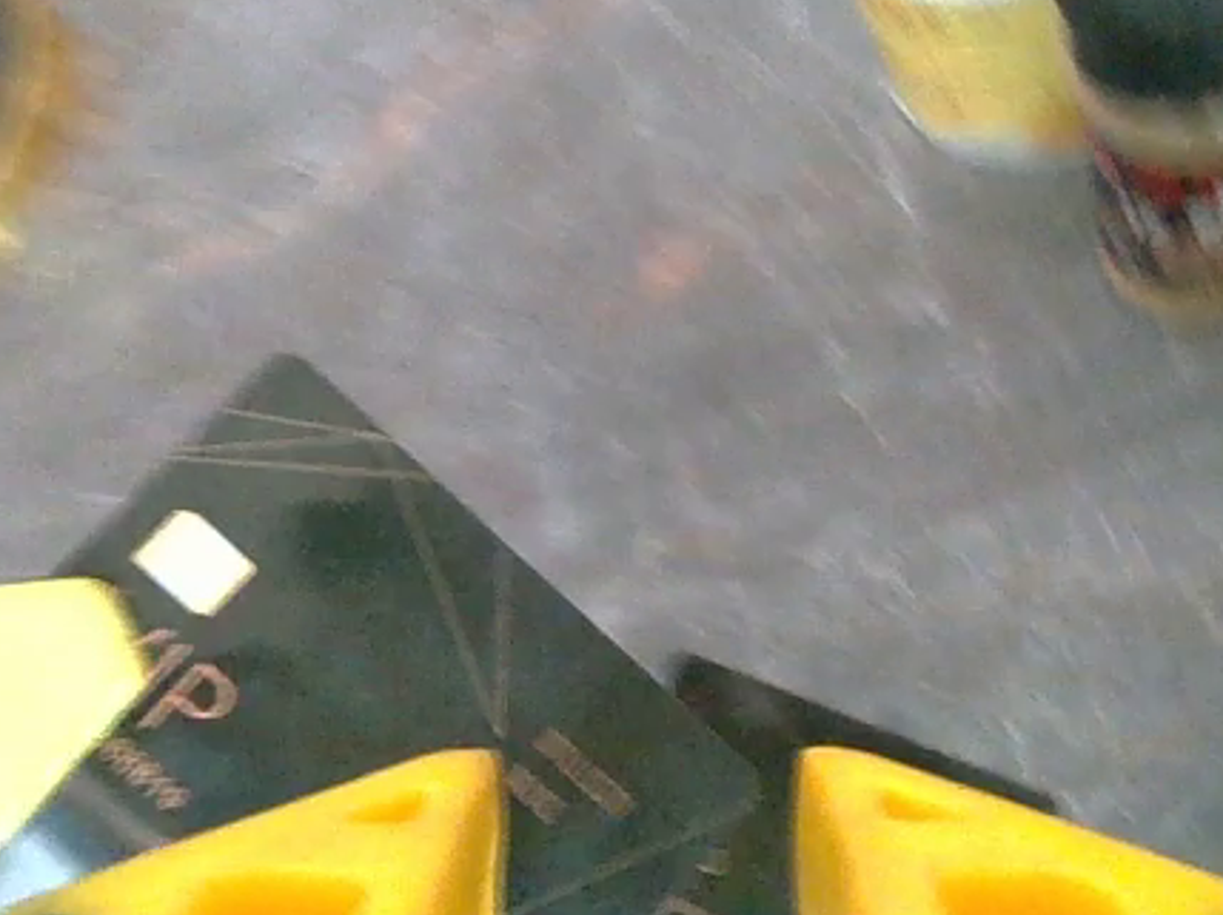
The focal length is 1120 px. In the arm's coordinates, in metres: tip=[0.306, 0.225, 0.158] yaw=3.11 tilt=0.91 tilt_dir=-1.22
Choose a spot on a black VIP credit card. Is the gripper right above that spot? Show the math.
Black VIP credit card: at (372, 651)
Spot straight below the gripper: (977, 808)
Offset right in the image ~ -0.049 m
Offset up in the image ~ 0.017 m
Image right, in the arm's axes = (cos(yaw), sin(yaw)) = (cos(3.11), sin(3.11)) = (-1.000, 0.032)
Image up, in the arm's axes = (-sin(yaw), cos(yaw)) = (-0.032, -1.000)
Move = offset right * image right + offset up * image up = -0.049 * (-1.000, 0.032) + 0.017 * (-0.032, -1.000) = (0.048, -0.019) m
New position = tip + move = (0.306, 0.225) + (0.048, -0.019) = (0.354, 0.206) m
Distance to move = sqrt(0.048**2 + (-0.019)**2) = 0.052 m
Lined up (within 0.02 m)? 0.052 >= 0.02, so no
